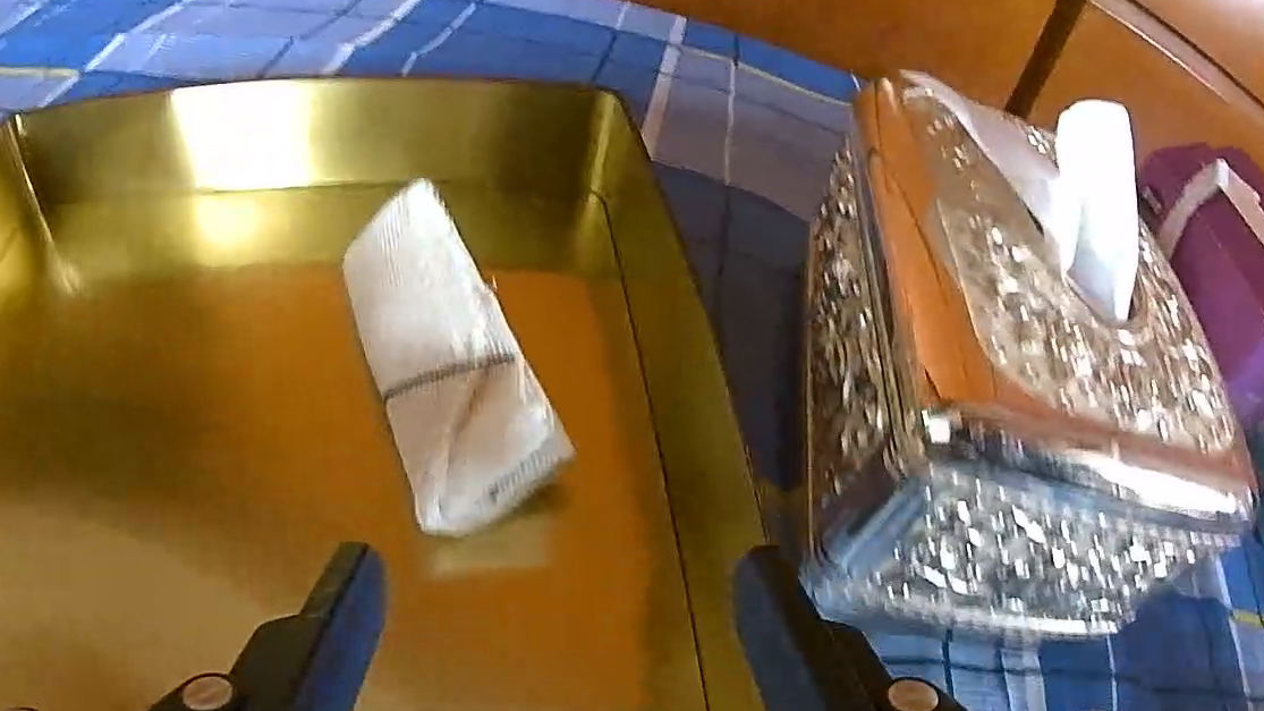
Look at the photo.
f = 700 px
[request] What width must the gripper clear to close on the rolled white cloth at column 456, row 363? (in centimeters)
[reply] roughly 4.3 cm
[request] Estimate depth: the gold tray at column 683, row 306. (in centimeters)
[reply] roughly 19.2 cm
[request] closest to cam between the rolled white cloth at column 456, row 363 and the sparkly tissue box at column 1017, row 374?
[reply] the sparkly tissue box
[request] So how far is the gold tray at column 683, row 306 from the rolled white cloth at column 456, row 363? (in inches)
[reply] roughly 2.6 in
